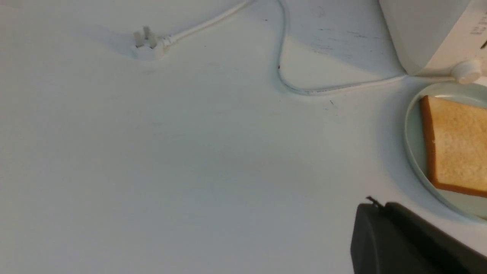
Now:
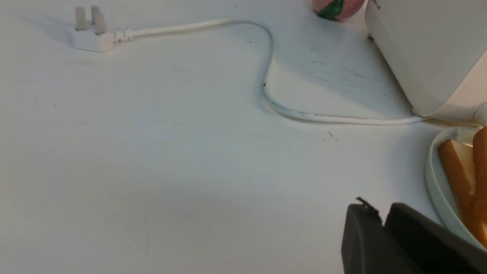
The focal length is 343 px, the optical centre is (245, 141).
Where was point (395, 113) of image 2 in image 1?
[389, 70]
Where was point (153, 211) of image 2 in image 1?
[214, 179]
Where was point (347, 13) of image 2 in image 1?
out of view
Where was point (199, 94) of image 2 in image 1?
[231, 85]
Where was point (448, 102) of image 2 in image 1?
[426, 66]
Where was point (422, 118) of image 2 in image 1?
[409, 75]
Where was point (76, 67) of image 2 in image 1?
[143, 78]
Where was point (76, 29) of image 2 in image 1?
[136, 46]
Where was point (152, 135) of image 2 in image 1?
[204, 126]
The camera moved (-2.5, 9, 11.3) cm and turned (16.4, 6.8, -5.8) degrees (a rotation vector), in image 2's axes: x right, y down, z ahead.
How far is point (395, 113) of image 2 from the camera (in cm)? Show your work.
Match in image 1: (389, 70)
Lens distortion: small
Without the rotation = (389, 70) rotated by (-16.4, -6.8, 5.8) degrees = (343, 182)
Disparity in y = 182 - 113 = 69 px
Pixels from centre = 182 - 141 = 41 px
Depth = (focal length × move down - pixels from centre × move ahead) / disparity = (343 × 9 - 41 × 11.3) / 69 = (3087 - 463.3) / 69 = 2623.7 / 69 = 38.0 cm
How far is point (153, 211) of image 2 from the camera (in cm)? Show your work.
Match in image 1: (214, 179)
Lens distortion: small
Without the rotation = (214, 179) rotated by (-16.4, -6.8, 5.8) degrees = (159, 280)
Disparity in y = 280 - 211 = 69 px
Pixels from centre = 280 - 141 = 139 px
Depth = (focal length × move down - pixels from centre × move ahead) / disparity = (343 × 9 - 139 × 11.3) / 69 = (3087 - 1570.7) / 69 = 1516.3 / 69 = 22.0 cm
